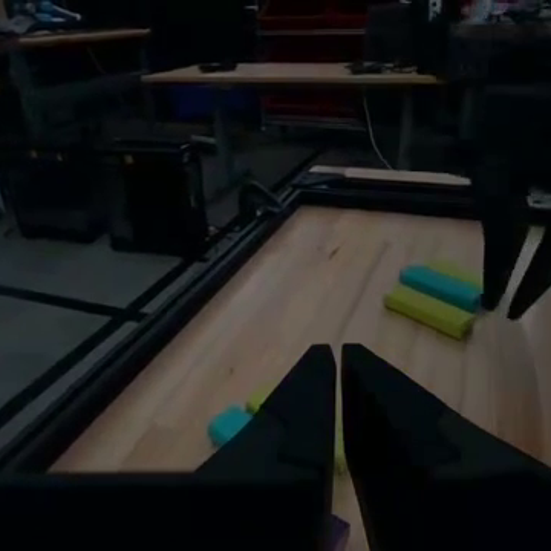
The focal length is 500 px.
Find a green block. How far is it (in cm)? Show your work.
Pixel: (450, 320)
Opposite edges: (387, 294), (471, 329)
Apparent size = sqrt((471 - 387)^2 + (329 - 294)^2) = 91 px
Actual size: about 7.5 cm
Depth = focal length * actual size / apparent size = 500 * 7.5 / 91 = 41.2 cm
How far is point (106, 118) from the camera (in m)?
3.617
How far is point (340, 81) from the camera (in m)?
2.590
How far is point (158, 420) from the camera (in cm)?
32.6
